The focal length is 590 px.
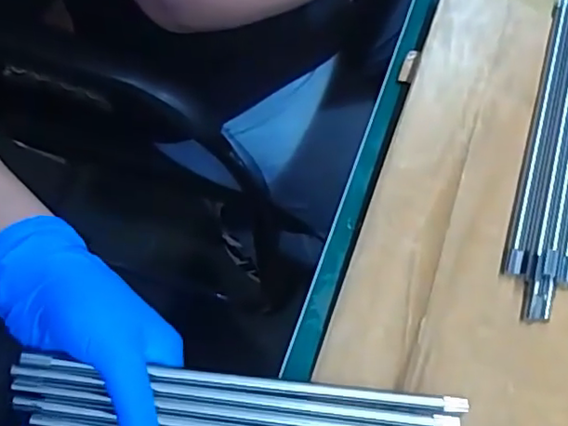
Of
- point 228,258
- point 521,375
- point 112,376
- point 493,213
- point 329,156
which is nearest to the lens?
point 112,376

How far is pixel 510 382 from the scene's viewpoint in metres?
0.328

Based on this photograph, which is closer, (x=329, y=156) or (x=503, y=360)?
(x=503, y=360)

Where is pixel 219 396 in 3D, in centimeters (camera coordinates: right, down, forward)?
(-3.4, 9.7, 31.3)

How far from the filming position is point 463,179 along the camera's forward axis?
379 mm

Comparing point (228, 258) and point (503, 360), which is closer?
point (503, 360)

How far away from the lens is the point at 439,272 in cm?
35.4

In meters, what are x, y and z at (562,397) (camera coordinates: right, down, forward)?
(0.154, 0.102, 0.322)

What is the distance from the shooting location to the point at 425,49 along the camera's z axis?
0.418 metres

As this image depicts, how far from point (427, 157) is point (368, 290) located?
3.90 inches

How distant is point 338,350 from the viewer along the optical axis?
12.98 inches

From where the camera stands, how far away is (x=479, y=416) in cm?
31.6

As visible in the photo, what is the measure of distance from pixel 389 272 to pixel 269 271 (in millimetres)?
755

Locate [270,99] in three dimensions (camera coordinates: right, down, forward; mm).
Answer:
(-13, -118, 620)

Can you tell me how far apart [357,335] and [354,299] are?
21 millimetres

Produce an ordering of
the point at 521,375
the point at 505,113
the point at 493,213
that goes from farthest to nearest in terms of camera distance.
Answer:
the point at 505,113 > the point at 493,213 > the point at 521,375

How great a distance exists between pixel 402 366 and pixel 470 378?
0.129 feet

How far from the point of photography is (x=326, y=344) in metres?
0.331

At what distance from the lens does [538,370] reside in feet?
1.083

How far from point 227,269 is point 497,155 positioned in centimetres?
77.9

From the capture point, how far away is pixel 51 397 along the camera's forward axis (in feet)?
1.026

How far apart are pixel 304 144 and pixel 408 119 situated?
0.897ft

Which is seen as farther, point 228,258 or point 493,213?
point 228,258
